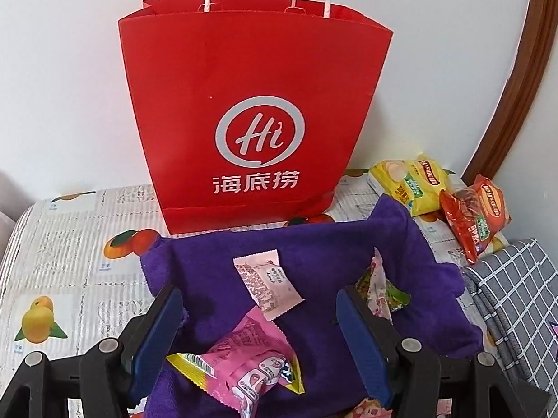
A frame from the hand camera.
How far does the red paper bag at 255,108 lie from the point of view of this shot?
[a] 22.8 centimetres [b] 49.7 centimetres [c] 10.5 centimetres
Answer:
a
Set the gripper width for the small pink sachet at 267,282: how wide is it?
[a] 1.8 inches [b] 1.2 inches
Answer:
a
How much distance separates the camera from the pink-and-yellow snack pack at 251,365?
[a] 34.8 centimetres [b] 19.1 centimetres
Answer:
b
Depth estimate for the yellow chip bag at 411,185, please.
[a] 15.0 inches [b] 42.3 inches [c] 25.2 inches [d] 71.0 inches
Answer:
a
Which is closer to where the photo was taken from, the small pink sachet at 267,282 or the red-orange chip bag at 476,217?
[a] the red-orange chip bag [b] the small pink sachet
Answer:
b
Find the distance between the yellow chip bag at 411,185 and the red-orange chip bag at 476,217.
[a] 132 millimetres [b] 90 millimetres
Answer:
a
